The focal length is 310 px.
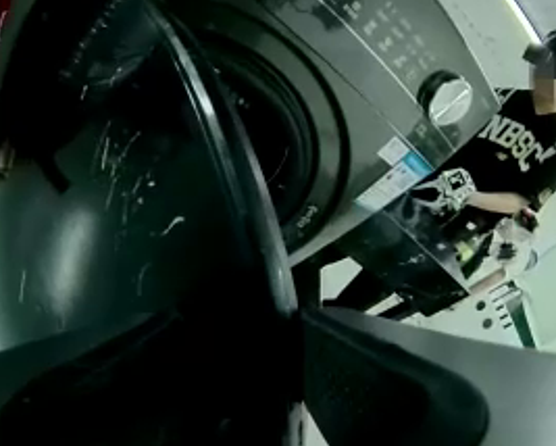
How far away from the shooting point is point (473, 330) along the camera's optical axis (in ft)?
8.992

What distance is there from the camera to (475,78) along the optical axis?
340mm

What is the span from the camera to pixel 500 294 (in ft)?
9.012

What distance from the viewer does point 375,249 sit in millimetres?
763

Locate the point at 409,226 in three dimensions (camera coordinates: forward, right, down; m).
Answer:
(0.763, 0.321, 0.014)

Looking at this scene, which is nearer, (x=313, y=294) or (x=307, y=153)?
(x=307, y=153)

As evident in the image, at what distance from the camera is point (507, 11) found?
2895 mm

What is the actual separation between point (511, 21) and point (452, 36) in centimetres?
441.4

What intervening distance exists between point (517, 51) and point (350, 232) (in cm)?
471.7

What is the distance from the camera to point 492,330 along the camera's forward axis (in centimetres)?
266.7

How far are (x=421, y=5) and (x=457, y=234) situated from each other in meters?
1.069

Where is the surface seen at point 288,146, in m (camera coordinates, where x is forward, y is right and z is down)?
(0.412, 0.015, -0.101)

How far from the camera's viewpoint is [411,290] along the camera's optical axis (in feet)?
2.765

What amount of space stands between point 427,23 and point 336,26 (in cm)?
10.4

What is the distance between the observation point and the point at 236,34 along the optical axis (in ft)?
0.913

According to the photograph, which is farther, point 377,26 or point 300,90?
point 300,90

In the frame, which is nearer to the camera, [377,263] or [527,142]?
[377,263]

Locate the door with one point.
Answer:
(169,234)
